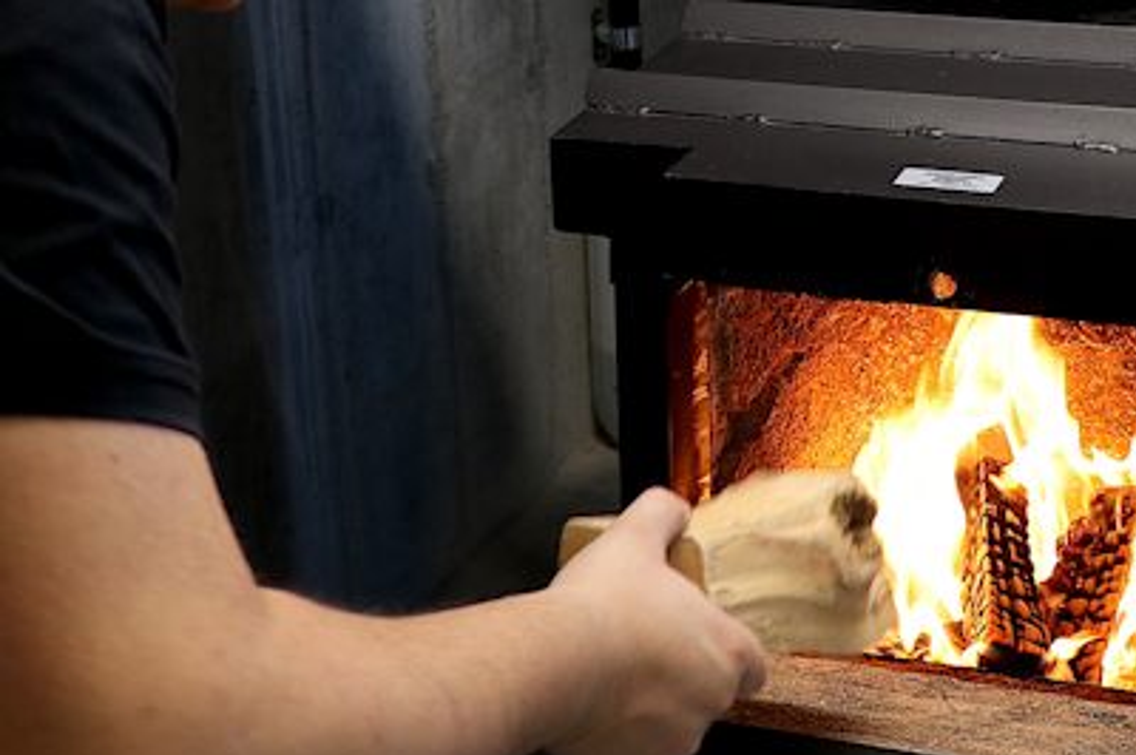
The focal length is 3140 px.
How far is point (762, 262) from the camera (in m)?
1.996
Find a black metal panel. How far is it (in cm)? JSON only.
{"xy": [1069, 86], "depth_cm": 205.6}
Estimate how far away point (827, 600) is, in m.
1.826
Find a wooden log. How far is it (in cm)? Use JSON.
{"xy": [785, 560], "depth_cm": 181.1}
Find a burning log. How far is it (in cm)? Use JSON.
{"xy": [1001, 577], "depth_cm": 216.7}
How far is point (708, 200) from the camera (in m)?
1.992
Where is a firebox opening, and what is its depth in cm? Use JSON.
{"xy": [989, 472], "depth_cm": 216.7}
